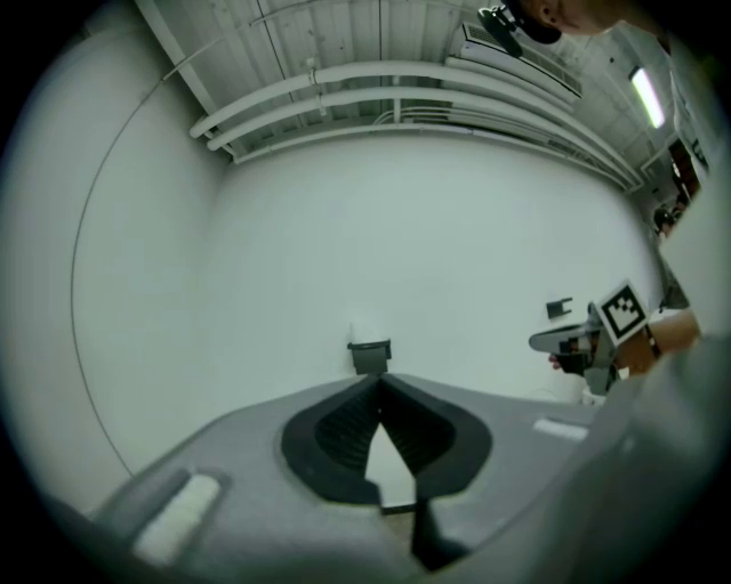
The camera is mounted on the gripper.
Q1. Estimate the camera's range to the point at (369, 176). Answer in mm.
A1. 1049 mm.

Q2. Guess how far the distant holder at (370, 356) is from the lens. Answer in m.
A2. It's 0.718 m away.

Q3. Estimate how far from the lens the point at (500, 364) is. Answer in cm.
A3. Looks like 77.1 cm.

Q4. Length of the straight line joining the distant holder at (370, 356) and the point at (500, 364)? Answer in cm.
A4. About 72.8 cm, straight-line.

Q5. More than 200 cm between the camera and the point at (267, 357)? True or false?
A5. False.

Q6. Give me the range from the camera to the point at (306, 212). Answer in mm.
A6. Estimated at 1005 mm.

